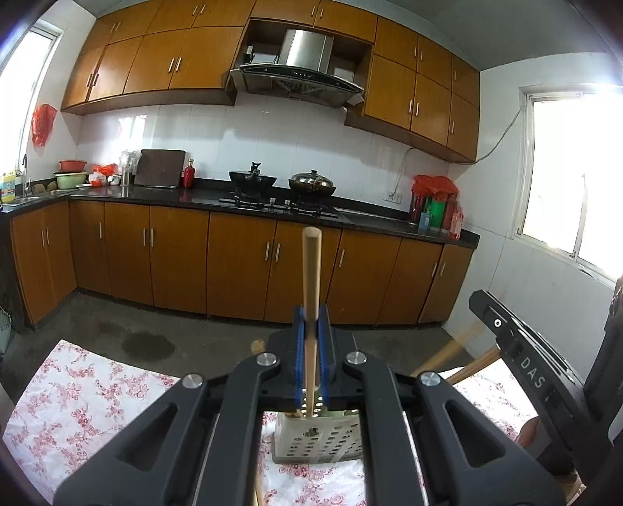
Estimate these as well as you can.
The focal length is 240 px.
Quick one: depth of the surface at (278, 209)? 1.30 m
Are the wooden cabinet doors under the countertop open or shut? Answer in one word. Shut
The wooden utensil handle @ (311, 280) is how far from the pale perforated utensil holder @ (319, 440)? 0.21 m
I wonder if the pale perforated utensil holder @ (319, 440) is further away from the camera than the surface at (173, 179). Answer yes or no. no
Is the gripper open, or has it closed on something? The gripper is closed around an upright wooden handle.
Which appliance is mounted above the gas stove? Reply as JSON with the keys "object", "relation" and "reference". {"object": "range hood", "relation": "above", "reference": "gas stove"}
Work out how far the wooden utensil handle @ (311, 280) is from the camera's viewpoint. 0.10 m
